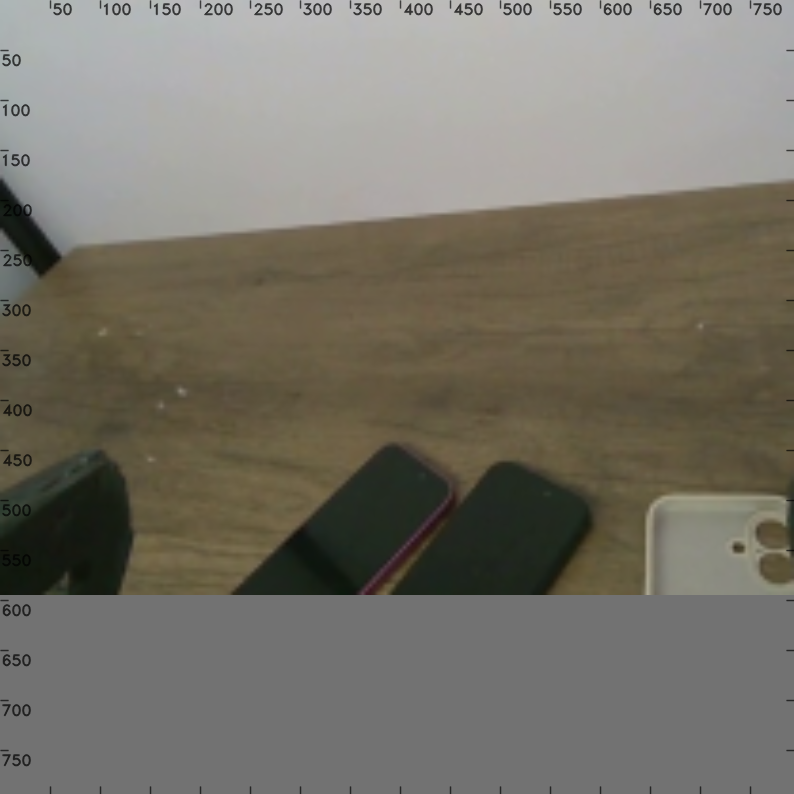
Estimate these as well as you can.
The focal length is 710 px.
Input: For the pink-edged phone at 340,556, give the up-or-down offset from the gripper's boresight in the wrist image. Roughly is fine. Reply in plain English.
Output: Measured in the wrist cam image, the pink-edged phone at 340,556's vertical distance from the end effector's aim line is 27 cm down.
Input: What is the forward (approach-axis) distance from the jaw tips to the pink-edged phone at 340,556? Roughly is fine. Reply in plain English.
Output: Ignoring sideways offset, the pink-edged phone at 340,556 is ahead of the fingertips along the gripper's pointing direction by 22 cm.
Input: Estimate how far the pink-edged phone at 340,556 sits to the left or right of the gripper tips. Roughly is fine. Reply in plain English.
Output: The off-center distance of the pink-edged phone at 340,556 from the gripper centerline is 7 cm to the left.
